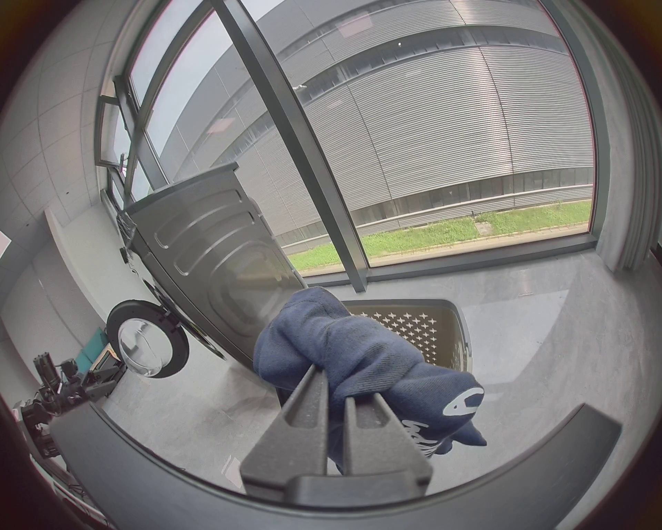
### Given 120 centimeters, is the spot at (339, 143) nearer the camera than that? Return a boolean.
True

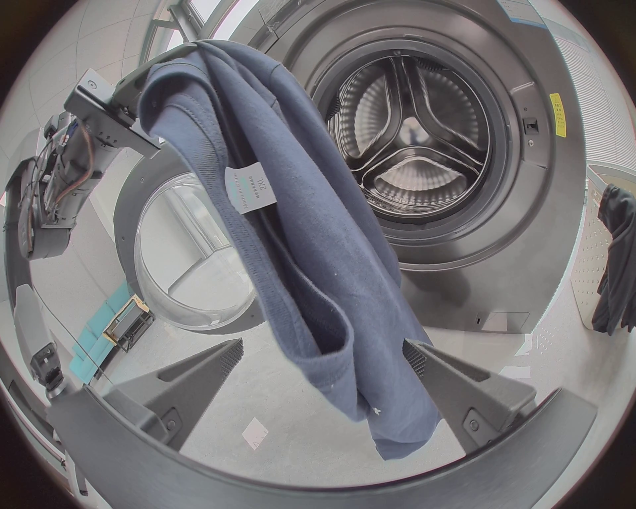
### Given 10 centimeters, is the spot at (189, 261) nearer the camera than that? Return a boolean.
False

